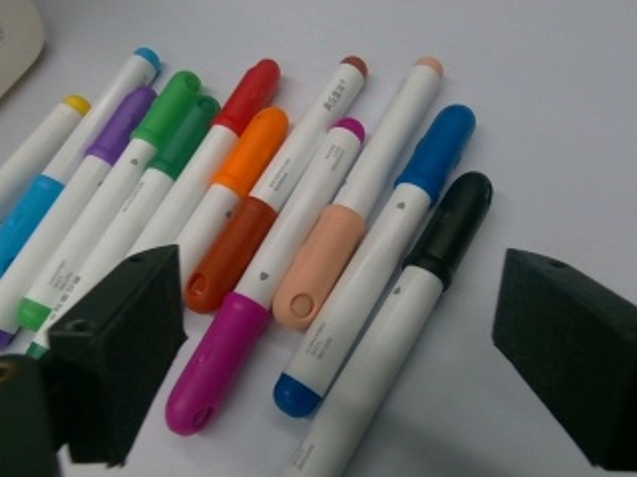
What distance is the black marker at (432, 259) from the camera at? Reply in plain English.
Answer: The camera sees the black marker at (432, 259) at a depth of 6.0 in.
The blue marker at (403, 209) closer than 3.4 in to the lens? Write 1 for yes and 0 for no.
Answer: 0
Say which is more distant from the camera: the point at (100, 428) or the point at (550, 40). Reply in plain English.
Answer: Comparing the point at (100, 428) with the point at (550, 40), the object at greater depth is the point at (550, 40).
Not the pixel distance, the real one: how far is the blue marker at (403, 209) from the black marker at (432, 259)? Reply in plain English.
Answer: The distance of the blue marker at (403, 209) from the black marker at (432, 259) is about 0.9 in.
